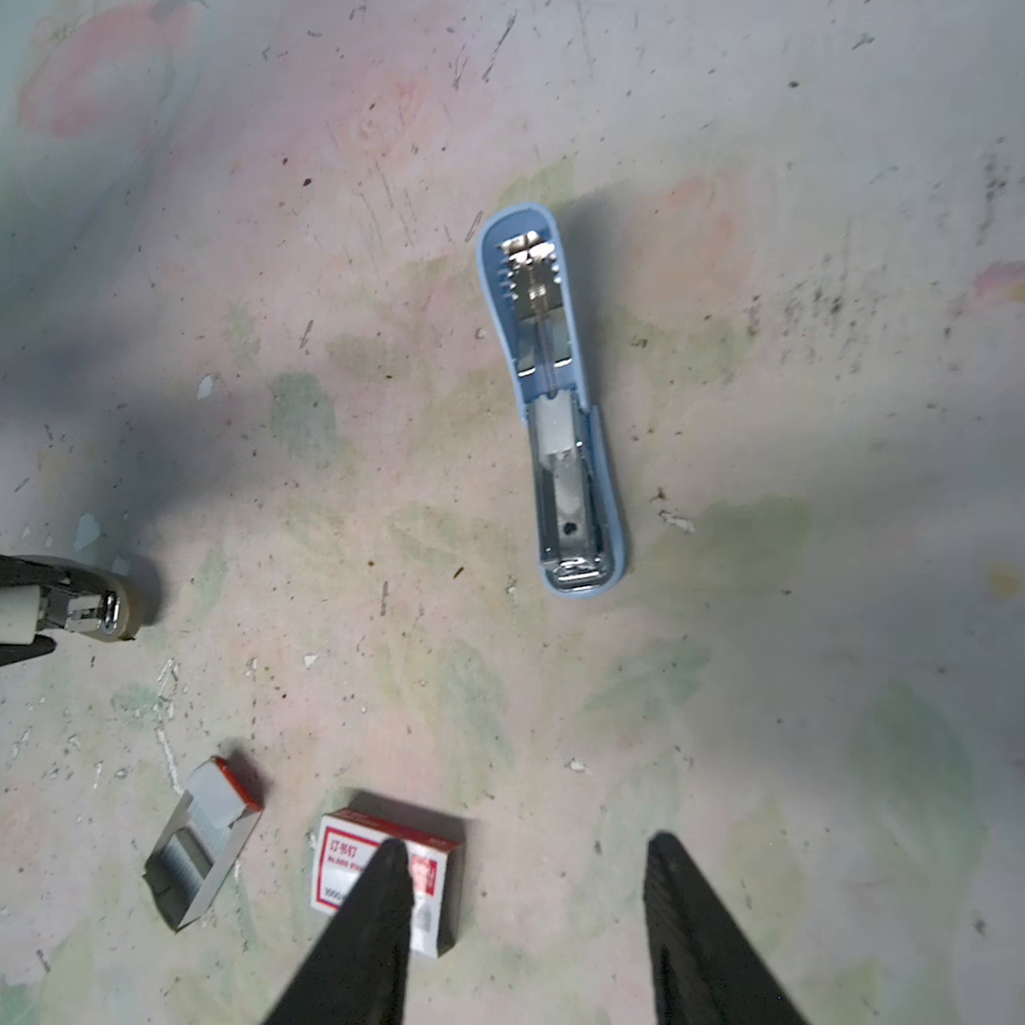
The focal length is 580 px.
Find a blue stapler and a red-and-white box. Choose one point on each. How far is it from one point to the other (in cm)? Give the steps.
Blue stapler: pixel (519, 243), depth ≈ 18.0 cm
Red-and-white box: pixel (348, 830), depth ≈ 19.9 cm
Difference in the image plane ≈ 19.0 cm
Depth difference = 19.9 - 18.0 = 1.9 cm
Total distance = sqrt(difference in the image plane^2 + depth difference^2) = sqrt(19.0^2 + 1.9^2) = 19.1 cm
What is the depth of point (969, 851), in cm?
14.2
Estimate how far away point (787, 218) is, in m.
0.178
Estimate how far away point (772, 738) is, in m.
0.163
